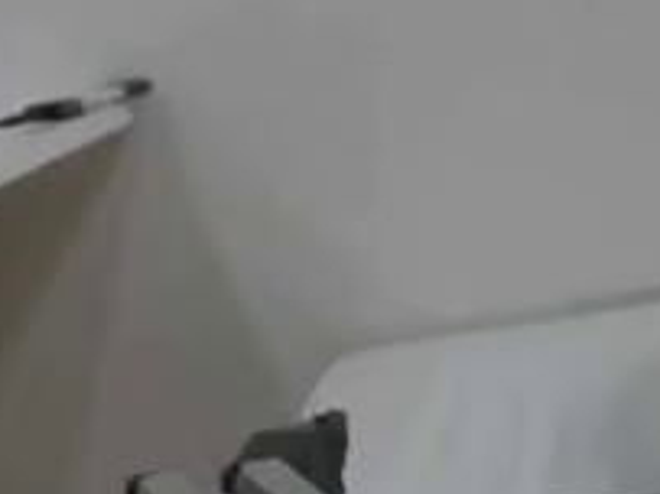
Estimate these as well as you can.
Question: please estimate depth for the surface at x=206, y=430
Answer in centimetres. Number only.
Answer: 85

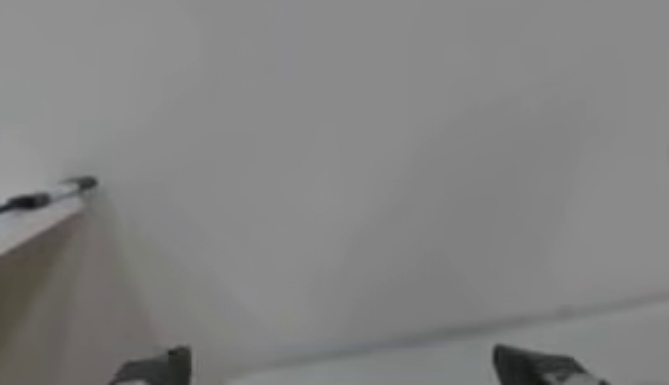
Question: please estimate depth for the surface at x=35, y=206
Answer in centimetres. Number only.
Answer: 66

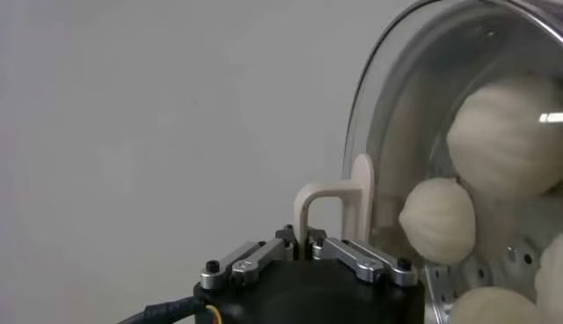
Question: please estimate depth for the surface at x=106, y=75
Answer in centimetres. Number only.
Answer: 48

